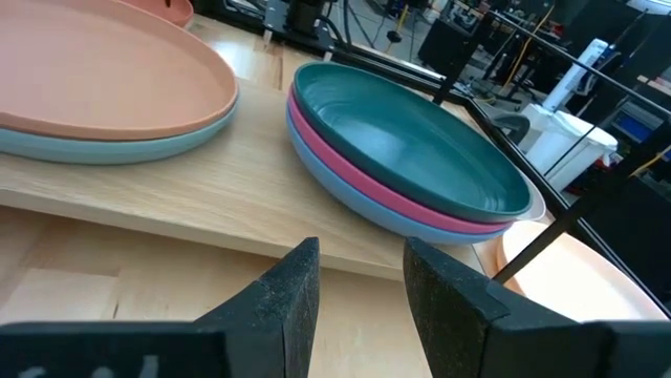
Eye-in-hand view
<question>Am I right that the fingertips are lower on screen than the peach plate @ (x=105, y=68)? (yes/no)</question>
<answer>Yes.</answer>
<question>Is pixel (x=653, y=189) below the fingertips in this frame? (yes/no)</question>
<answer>No.</answer>
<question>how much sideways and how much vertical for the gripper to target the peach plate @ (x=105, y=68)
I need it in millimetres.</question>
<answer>Left 183 mm and up 53 mm.</answer>
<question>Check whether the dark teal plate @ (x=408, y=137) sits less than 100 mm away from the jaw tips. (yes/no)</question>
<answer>No.</answer>
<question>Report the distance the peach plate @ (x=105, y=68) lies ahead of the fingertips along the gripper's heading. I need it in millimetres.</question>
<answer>173 mm.</answer>
